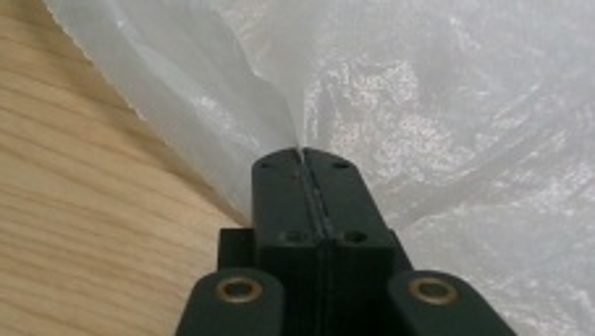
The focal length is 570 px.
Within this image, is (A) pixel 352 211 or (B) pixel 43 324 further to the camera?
(B) pixel 43 324

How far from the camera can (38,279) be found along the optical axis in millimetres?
109

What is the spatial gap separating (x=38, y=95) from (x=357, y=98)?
0.077m

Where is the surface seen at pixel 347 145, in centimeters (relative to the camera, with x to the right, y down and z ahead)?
(0.9, -0.4, 10.8)

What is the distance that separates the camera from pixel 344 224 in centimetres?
8.1

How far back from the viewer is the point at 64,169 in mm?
122

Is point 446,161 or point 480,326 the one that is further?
point 446,161

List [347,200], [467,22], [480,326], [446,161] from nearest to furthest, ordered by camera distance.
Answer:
1. [480,326]
2. [347,200]
3. [446,161]
4. [467,22]

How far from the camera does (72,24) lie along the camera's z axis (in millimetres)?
123

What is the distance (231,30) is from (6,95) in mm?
58

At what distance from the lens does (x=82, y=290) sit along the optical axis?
0.356 ft

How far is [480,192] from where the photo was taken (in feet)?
0.342

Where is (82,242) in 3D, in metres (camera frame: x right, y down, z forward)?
(-0.044, 0.015, 0.113)

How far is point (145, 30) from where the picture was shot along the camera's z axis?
11.9cm

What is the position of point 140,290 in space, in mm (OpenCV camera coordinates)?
(-31, 24, 109)

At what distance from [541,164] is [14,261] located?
0.111 meters

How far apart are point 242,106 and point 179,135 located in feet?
0.046

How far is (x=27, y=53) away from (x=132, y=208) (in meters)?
0.055

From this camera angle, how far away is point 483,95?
0.132m

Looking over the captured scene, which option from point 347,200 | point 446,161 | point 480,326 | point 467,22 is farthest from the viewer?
point 467,22

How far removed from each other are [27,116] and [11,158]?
1.2 cm

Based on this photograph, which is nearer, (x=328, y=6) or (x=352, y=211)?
(x=352, y=211)

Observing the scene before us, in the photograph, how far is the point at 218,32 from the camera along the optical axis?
120 mm
